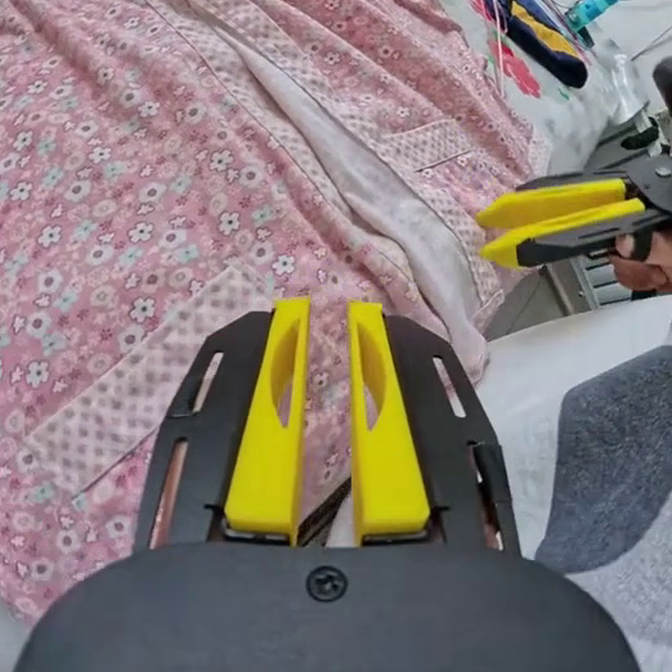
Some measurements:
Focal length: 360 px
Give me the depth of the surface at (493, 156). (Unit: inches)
11.9
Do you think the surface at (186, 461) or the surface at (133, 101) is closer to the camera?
surface at (186, 461)
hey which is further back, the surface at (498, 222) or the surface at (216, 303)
surface at (498, 222)
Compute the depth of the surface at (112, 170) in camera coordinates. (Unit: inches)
6.1
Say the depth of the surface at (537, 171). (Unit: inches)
13.4
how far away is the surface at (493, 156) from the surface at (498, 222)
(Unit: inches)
4.2
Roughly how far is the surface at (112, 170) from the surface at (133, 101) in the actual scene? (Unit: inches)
1.9
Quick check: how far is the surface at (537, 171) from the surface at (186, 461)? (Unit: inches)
16.8
